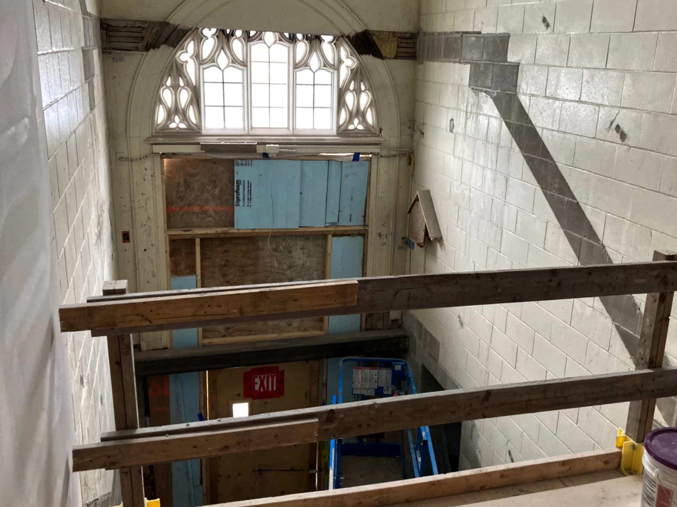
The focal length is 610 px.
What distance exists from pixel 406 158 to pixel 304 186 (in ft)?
3.76

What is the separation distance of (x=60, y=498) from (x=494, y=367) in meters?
3.74

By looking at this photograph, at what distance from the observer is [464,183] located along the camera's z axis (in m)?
5.27

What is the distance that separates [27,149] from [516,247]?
11.5 feet

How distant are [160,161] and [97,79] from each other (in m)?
1.32

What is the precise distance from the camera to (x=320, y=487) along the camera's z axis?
21.9ft

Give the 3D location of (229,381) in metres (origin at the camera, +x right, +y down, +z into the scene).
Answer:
(-1.23, 1.45, 6.89)

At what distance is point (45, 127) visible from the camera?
2.07 m

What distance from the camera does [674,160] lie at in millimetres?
3004

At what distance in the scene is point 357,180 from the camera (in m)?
6.48

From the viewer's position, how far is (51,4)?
240 centimetres

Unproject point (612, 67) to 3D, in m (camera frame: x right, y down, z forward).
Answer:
(1.55, -1.06, 3.41)

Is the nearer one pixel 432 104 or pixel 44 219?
pixel 44 219

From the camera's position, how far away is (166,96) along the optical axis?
5.93 m

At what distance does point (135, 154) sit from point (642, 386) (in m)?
4.97

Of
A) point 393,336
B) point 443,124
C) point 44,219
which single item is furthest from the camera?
point 393,336

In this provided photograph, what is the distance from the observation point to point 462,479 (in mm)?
2263

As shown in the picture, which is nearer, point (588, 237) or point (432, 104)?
point (588, 237)

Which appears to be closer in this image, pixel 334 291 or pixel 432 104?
pixel 334 291

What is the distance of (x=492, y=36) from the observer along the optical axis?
469 cm

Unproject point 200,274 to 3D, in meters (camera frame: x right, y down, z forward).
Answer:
(-1.44, 0.22, 6.40)

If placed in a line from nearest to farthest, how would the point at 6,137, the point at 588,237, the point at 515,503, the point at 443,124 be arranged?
the point at 6,137 → the point at 515,503 → the point at 588,237 → the point at 443,124

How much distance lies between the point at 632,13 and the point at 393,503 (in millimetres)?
2813
